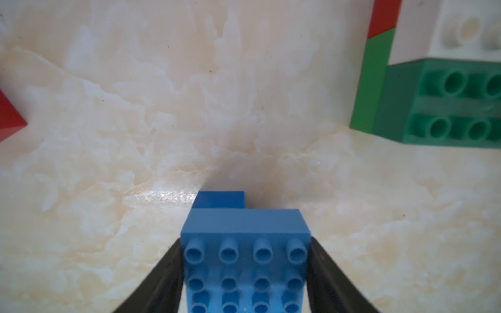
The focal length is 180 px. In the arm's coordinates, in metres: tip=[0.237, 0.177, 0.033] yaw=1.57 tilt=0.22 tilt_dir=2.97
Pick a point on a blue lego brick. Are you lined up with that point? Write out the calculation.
Blue lego brick: pixel (209, 199)
Going straight down, the gripper lands at: (246, 251)
Gap right in the picture ≈ -0.022 m
Gap up in the picture ≈ 0.019 m
Picture right, in the arm's axes = (cos(yaw), sin(yaw)) = (cos(1.57), sin(1.57)) = (0.001, 1.000)
Picture up, in the arm's axes = (-sin(yaw), cos(yaw)) = (-1.000, 0.001)
Move = gap right * picture right + gap up * picture up = -0.022 * (0.001, 1.000) + 0.019 * (-1.000, 0.001) = (-0.019, -0.022) m
New position = tip + move = (0.237, 0.177) + (-0.019, -0.022) = (0.218, 0.155) m
Length of the move = sqrt((-0.019)^2 + (-0.022)^2) = 0.029 m
Lined up (within 0.02 m)? 0.029 >= 0.02, so no
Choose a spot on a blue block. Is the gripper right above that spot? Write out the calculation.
Blue block: pixel (246, 249)
Going straight down, the gripper lands at: (246, 251)
Gap right in the picture ≈ 0.000 m
Gap up in the picture ≈ 0.012 m
Picture right, in the arm's axes = (cos(yaw), sin(yaw)) = (cos(1.57), sin(1.57)) = (0.001, 1.000)
Picture up, in the arm's axes = (-sin(yaw), cos(yaw)) = (-1.000, 0.001)
Move = gap right * picture right + gap up * picture up = 0.000 * (0.001, 1.000) + 0.012 * (-1.000, 0.001) = (-0.012, 0.000) m
New position = tip + move = (0.237, 0.177) + (-0.012, 0.000) = (0.225, 0.177) m
Length of the move = sqrt((-0.012)^2 + 0.000^2) = 0.012 m
Lined up (within 0.02 m)? 0.012 < 0.02, so yes
